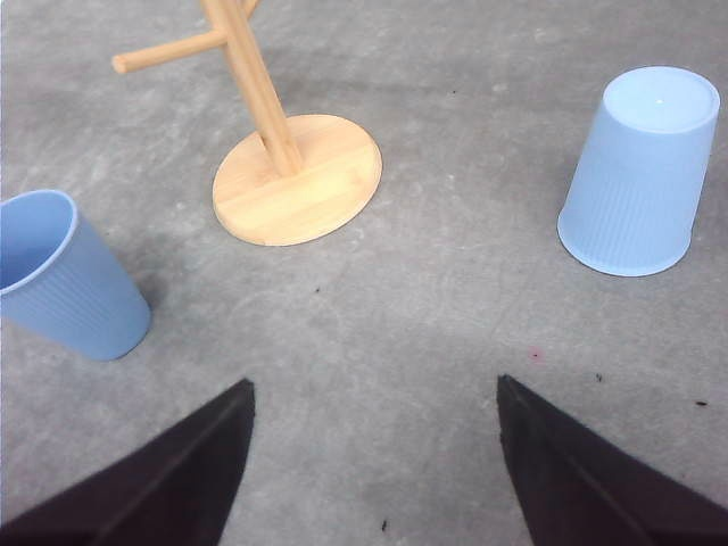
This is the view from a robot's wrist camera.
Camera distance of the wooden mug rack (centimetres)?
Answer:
43.1 cm
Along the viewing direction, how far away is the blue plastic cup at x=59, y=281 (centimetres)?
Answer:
30.5 cm
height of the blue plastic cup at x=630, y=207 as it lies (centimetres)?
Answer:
10.8 cm
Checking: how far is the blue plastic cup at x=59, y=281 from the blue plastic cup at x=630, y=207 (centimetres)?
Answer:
33.7 cm
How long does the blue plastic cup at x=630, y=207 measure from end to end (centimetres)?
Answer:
12.5 cm
